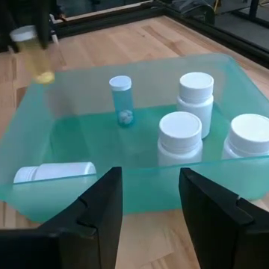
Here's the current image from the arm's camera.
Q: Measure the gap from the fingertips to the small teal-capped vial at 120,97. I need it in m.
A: ~0.191 m
